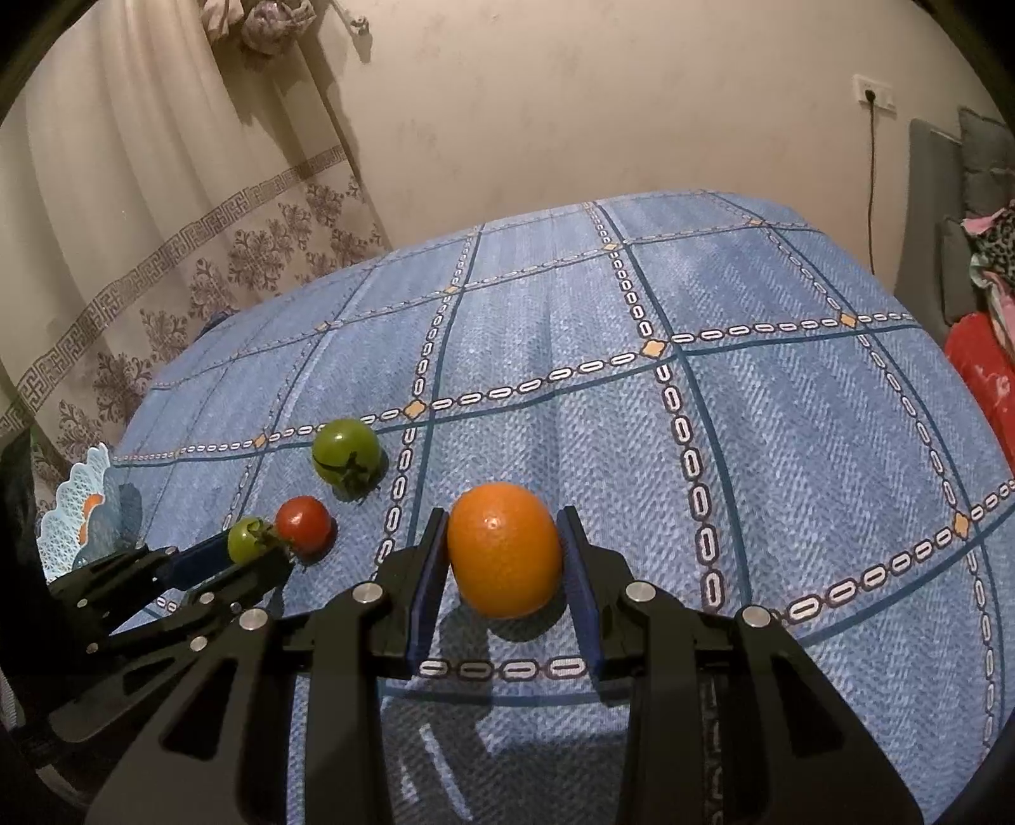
Query: need width of the orange at (502, 534)
Result: 30 mm
Query: Which of the two, the green tomato at (347, 454) or the orange at (502, 534), is further from the camera?
Result: the green tomato
